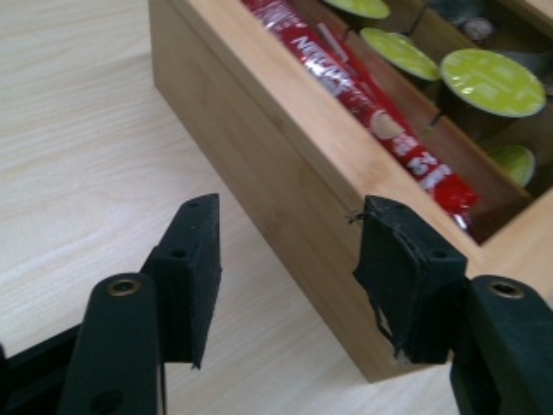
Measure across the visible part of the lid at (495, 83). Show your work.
True size ≈ 5.4 cm
Edge pixels: (443, 61), (543, 104)
Size in pixels = sqrt((543 - 443)^2 + (104 - 61)^2) = 109 px
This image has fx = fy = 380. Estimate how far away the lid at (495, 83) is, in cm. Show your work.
Distance from the camera = focal length * true size / size in pixels = 380 * 5.4 / 109 = 18.8 cm
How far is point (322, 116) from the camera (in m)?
0.148
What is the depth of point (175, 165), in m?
0.228
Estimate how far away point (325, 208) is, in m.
0.151
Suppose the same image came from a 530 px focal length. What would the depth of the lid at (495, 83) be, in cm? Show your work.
Distance from the camera = focal length * true size / size in pixels = 530 * 5.4 / 109 = 26.3 cm
